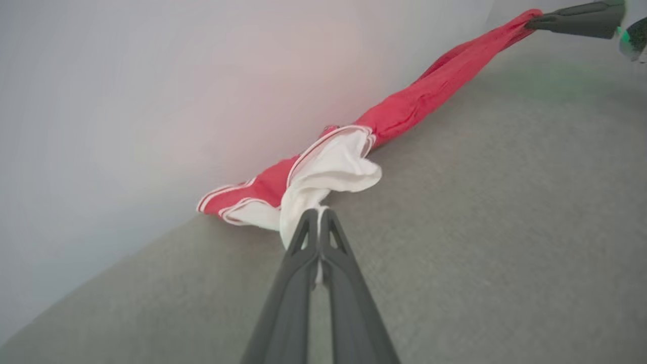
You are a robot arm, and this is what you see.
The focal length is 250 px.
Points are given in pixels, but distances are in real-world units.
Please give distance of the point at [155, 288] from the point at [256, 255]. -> 94 mm.
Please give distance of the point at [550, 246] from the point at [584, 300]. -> 41 mm.
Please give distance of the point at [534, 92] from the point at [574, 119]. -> 58 mm.
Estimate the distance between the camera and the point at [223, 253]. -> 226 mm.
